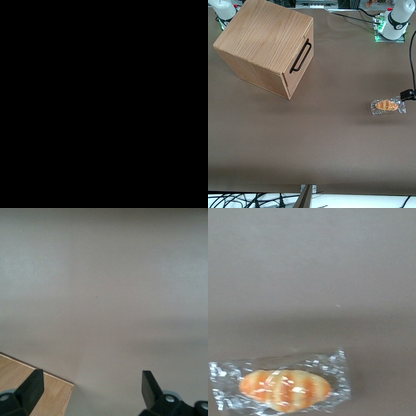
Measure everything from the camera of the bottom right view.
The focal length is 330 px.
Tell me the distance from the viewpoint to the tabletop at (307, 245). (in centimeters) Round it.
46 centimeters
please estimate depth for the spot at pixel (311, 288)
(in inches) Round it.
18 inches
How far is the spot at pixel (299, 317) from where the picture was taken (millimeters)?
471 millimeters
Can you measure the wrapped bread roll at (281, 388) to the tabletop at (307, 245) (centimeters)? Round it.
20 centimeters
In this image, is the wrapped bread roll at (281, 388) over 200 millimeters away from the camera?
yes
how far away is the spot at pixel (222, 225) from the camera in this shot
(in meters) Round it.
0.45 meters
